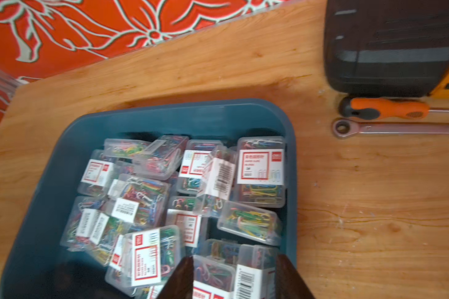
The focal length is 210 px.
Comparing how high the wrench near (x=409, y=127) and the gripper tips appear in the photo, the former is higher.
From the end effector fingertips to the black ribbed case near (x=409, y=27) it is 255 mm.
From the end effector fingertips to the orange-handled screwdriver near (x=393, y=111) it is 234 mm.
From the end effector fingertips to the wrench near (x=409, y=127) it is 243 mm.
